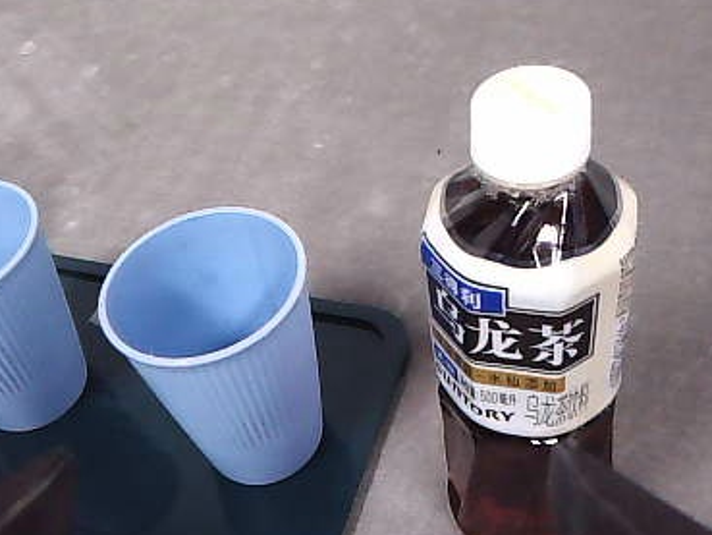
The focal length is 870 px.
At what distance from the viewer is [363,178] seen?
52.2 cm

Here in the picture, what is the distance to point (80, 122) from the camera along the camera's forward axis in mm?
600

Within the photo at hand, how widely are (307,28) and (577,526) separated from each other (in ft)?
1.887

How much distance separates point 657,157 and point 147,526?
0.336m

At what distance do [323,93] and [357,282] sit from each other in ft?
0.575

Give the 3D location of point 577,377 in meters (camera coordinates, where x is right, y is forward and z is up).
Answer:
(0.065, 0.260, -0.032)

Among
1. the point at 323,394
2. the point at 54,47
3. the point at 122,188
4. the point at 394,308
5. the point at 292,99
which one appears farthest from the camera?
the point at 54,47

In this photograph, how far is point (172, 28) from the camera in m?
0.669

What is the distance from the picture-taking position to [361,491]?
384 mm

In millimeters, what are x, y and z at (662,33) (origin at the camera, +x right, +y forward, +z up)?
(198, 577, 151)

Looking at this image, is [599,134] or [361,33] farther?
[361,33]

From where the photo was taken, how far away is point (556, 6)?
615mm

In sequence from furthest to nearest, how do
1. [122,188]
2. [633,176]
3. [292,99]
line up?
[292,99], [122,188], [633,176]

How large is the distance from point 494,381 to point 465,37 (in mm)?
394

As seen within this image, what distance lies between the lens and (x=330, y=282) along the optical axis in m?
0.468

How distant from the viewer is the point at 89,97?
620 millimetres

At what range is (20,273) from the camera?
0.361m

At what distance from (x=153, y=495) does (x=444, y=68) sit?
0.342m

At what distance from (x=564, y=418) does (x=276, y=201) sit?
28.2cm

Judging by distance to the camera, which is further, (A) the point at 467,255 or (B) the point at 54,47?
(B) the point at 54,47

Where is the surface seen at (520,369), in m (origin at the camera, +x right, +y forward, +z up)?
(0.048, 0.257, -0.030)

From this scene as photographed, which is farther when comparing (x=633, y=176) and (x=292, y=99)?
(x=292, y=99)

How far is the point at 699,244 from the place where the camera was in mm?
454
